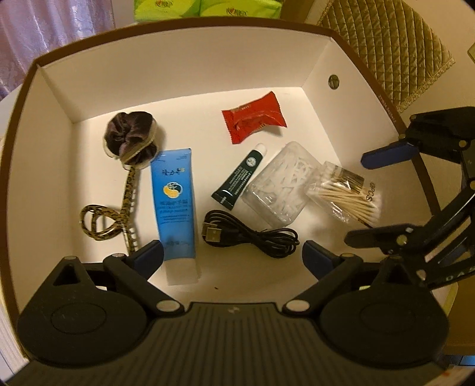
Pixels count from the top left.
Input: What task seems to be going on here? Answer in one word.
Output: Sorting
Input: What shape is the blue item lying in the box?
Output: It is a long, narrow rectangle.
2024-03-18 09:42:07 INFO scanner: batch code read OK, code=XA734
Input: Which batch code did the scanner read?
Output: Batch code XA734
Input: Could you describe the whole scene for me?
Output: A white-lined box holds a handful of small items, including a blue packet, a red piece, a clear container and some dark objects. A black mechanical gripper reaches in from the right, close to a pale, crinkly item. Green packages and a gold patterned surface can be seen outside the box.
Input: I need the width of the thing @ x=175, y=202.
Output: The thing @ x=175, y=202: about 3.5 centimeters.
